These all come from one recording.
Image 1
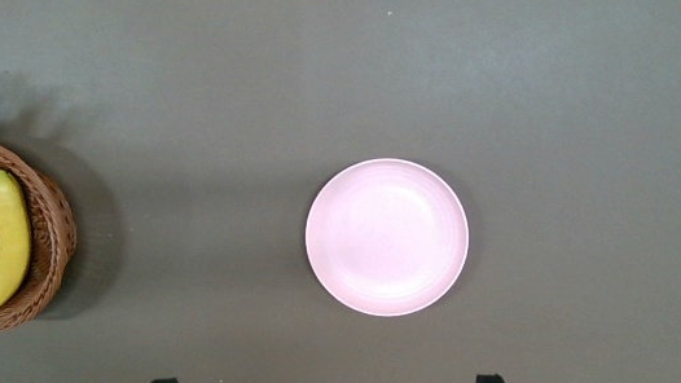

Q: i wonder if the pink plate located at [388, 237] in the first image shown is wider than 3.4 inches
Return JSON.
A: {"estimate": true}
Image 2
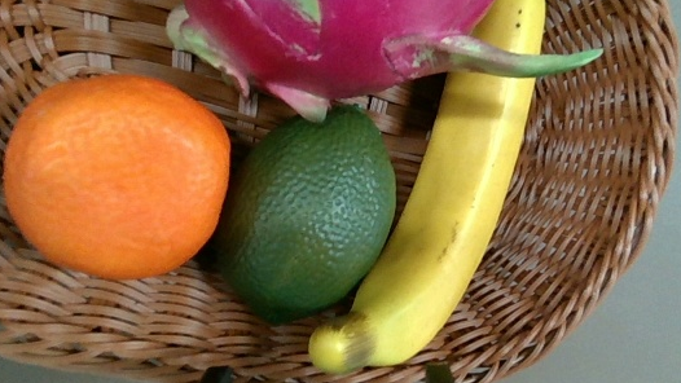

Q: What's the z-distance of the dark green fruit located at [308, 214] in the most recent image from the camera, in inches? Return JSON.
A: {"estimate_in": 7}
